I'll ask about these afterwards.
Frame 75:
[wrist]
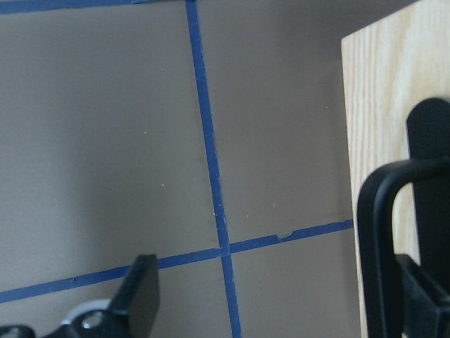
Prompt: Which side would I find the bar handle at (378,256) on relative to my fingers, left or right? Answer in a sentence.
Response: Aligning the TCP with the bar handle at (378,256) requires a shift to the right.

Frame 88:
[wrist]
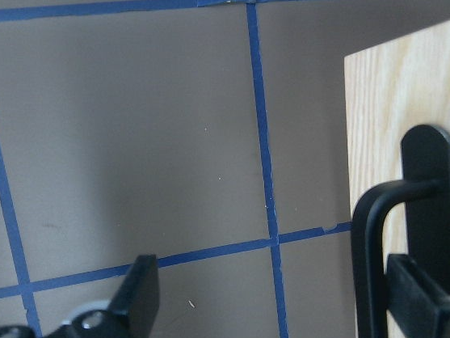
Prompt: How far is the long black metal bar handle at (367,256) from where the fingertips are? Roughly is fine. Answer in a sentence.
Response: The straight-line distance between the gripper tips and the long black metal bar handle at (367,256) is 0.04m.

